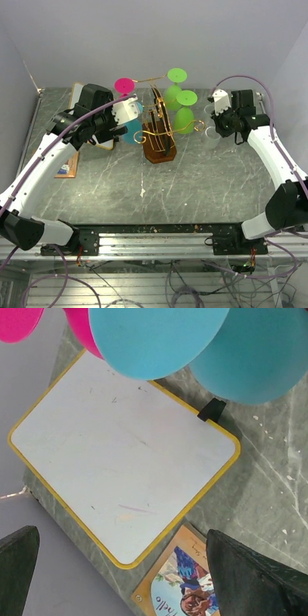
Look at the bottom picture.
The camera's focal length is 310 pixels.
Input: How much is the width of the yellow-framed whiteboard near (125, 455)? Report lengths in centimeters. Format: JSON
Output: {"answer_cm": 20.9}
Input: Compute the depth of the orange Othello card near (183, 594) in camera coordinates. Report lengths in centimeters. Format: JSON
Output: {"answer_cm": 48.2}
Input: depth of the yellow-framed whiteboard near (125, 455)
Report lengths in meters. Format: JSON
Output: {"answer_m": 0.406}
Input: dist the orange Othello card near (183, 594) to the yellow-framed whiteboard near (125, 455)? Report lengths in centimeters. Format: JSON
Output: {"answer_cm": 24.2}
